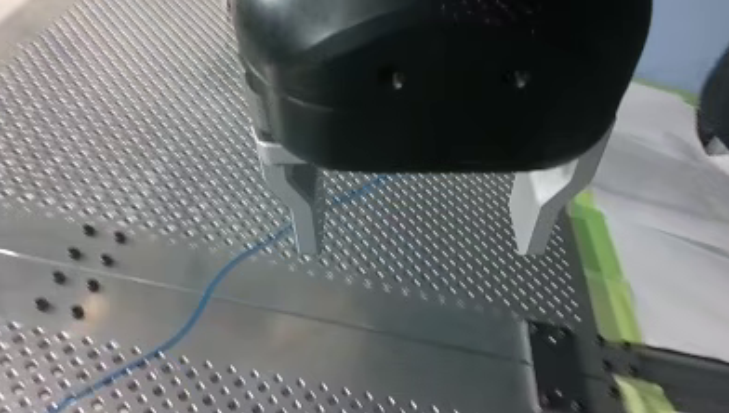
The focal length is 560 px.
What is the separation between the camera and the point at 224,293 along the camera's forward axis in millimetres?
536

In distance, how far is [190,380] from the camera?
46.6cm

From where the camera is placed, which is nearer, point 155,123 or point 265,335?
point 265,335

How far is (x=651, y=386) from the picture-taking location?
560 millimetres

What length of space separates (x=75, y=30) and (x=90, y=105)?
0.570 feet

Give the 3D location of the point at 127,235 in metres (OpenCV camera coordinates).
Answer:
(-0.233, 0.028, 0.561)

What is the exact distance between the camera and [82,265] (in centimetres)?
52.6

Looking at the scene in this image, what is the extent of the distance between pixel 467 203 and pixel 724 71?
2.059 feet

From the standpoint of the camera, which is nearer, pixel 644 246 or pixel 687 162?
pixel 644 246

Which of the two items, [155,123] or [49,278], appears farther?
[155,123]

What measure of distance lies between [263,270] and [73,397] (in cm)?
19.8

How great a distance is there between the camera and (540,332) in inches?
22.64

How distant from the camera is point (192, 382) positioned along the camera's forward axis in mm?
466

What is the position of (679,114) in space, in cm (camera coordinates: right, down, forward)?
(58.7, -17.1, 105.0)

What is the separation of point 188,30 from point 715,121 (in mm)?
906

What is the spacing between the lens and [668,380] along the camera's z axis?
57.9 centimetres

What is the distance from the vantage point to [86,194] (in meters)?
0.589
